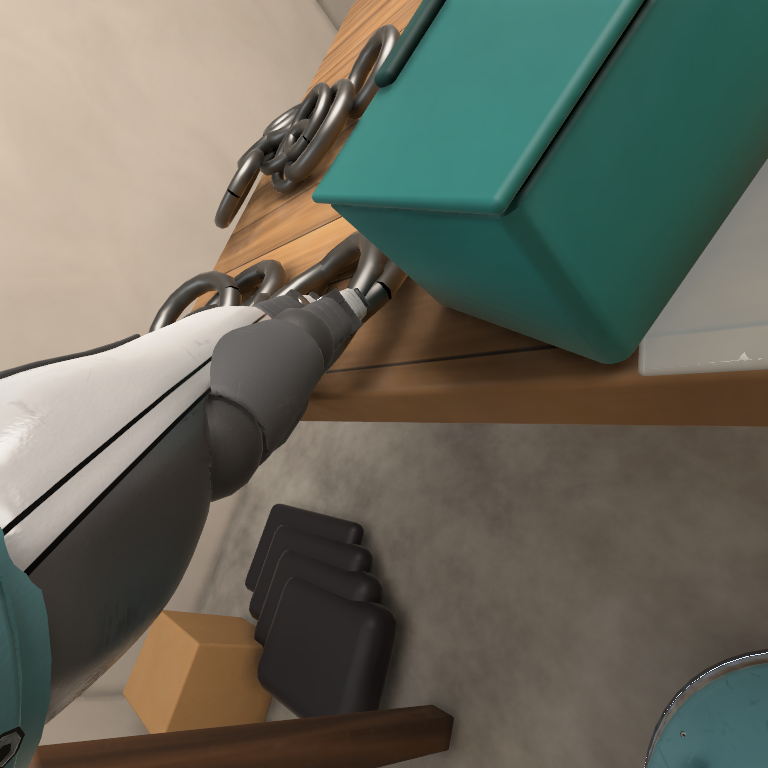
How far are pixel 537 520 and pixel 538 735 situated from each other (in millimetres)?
393

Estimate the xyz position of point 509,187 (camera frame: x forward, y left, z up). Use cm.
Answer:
(9.6, -2.9, 4.6)

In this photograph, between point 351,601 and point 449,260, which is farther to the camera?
point 351,601

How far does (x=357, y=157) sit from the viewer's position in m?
0.17

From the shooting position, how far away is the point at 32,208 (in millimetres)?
1291

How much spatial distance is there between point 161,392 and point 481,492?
3.535ft

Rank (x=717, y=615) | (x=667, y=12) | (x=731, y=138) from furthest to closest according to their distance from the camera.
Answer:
1. (x=717, y=615)
2. (x=731, y=138)
3. (x=667, y=12)

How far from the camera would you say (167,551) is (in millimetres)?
63

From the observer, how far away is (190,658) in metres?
1.03

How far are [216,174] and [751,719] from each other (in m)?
2.12

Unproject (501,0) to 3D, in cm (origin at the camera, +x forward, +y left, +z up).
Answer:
(13.8, -4.0, 12.9)

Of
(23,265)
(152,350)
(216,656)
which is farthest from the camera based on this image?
(23,265)

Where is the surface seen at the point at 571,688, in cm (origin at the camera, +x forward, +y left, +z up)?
(77.3, -35.3, -57.3)

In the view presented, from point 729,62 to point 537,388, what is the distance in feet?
0.40

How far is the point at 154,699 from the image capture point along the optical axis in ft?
3.44

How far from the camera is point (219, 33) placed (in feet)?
5.88

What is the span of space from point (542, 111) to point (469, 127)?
0.084 feet

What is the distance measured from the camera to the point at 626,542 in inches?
32.38

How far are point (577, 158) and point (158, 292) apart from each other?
5.669 feet

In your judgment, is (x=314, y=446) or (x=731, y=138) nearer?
(x=731, y=138)

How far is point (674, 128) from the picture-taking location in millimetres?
119

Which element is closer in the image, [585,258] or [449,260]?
[585,258]

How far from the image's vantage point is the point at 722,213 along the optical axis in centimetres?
14.9
